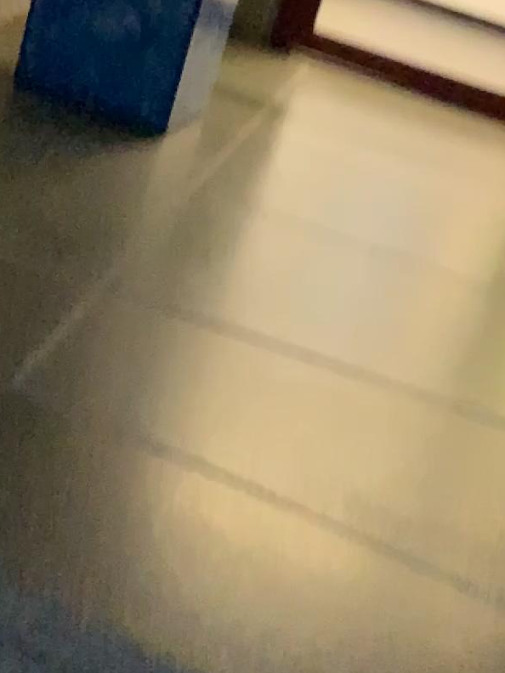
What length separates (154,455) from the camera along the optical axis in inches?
62.8

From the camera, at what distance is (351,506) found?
1.62 metres

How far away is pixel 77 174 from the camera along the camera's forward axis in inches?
101

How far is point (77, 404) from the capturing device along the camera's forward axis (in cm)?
166

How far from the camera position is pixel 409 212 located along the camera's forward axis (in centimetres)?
300

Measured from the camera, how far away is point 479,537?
164 centimetres

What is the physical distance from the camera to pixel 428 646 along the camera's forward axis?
1385 millimetres

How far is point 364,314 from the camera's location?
7.45 ft

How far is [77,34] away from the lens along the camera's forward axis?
2.96 m
